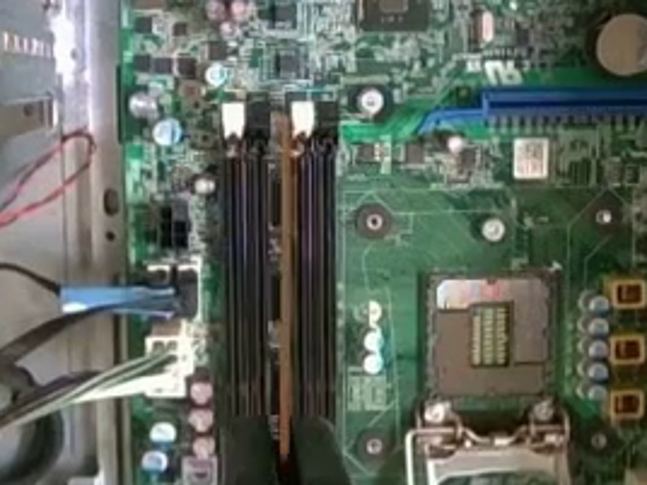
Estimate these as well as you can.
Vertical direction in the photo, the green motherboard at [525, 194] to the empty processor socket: down.
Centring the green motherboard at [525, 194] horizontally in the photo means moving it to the left.
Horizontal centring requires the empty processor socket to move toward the left.
